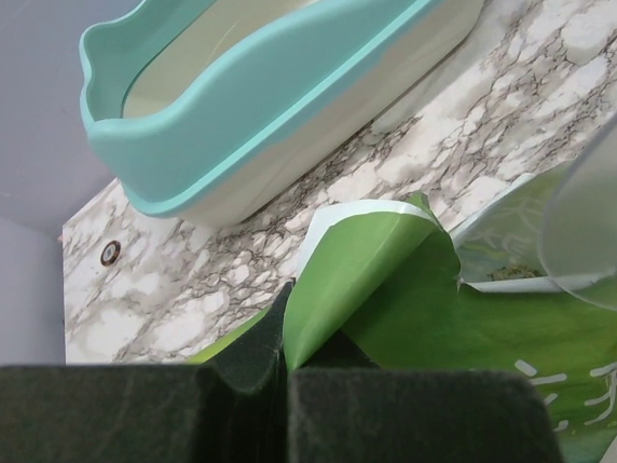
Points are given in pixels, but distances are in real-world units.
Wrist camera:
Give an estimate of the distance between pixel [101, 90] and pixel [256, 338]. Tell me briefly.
Around 0.54 m.
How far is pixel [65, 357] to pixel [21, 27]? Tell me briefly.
approx 0.43 m
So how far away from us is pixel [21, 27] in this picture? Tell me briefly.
0.54 m from the camera.
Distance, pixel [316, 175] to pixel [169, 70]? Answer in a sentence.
I'd say 0.31 m.
